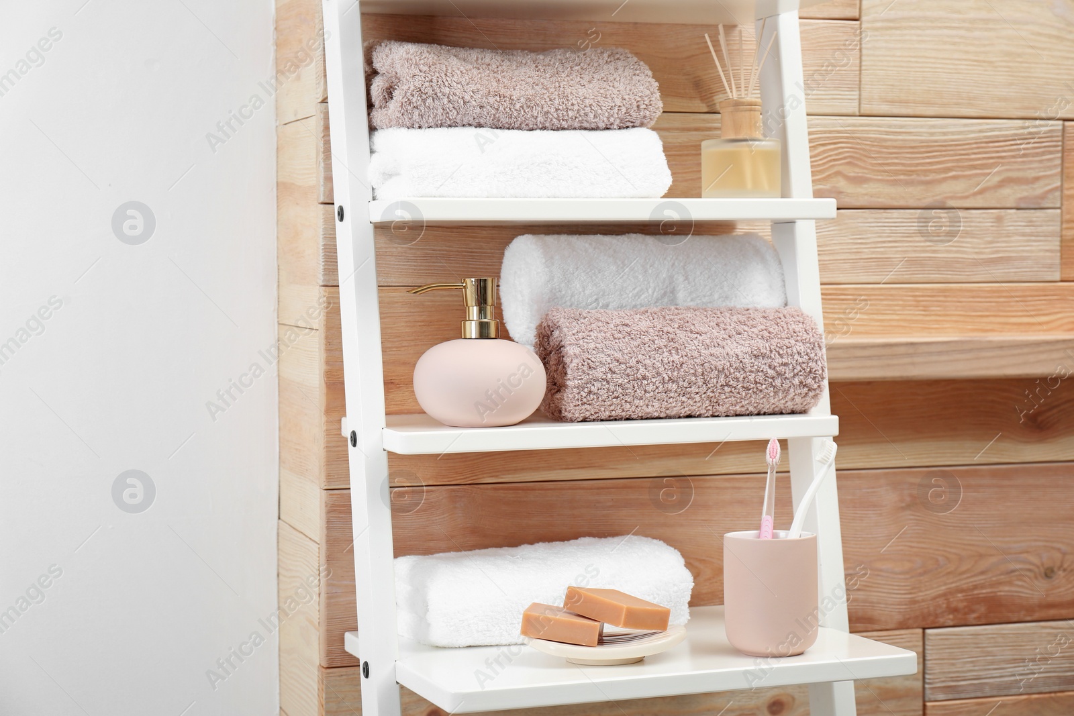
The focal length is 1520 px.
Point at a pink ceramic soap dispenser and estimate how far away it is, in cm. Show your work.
Position in the image: (478, 367)
Edge pixels: (462, 280), (489, 426)
Size in pixels = √((489 - 462)² + (426 - 280)²) = 148 px
Physical size ≈ 12.9 cm
Depth = focal length · physical size / size in pixels = 1520 · 12.9 / 148 = 132.5 cm
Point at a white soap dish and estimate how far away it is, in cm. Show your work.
Position in the image: (615, 646)
Edge pixels: (531, 645), (685, 637)
Size in pixels = √((685 - 531)² + (645 - 637)²) = 154 px
Physical size ≈ 13.3 cm
Depth = focal length · physical size / size in pixels = 1520 · 13.3 / 154 = 131.3 cm
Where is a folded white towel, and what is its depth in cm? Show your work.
Position in the image: (518, 163)
Edge pixels: (370, 161), (666, 166)
Size in pixels = √((666 - 370)² + (166 - 161)²) = 296 px
Physical size ≈ 26.2 cm
Depth = focal length · physical size / size in pixels = 1520 · 26.2 / 296 = 134.5 cm
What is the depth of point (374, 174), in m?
1.35
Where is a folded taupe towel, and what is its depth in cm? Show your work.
Position in the image: (680, 362)
Edge pixels: (545, 364), (824, 360)
Size in pixels = √((824 - 545)² + (364 - 360)²) = 279 px
Physical size ≈ 25.0 cm
Depth = focal length · physical size / size in pixels = 1520 · 25.0 / 279 = 136.2 cm
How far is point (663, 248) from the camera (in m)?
1.45
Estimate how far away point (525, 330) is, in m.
1.39
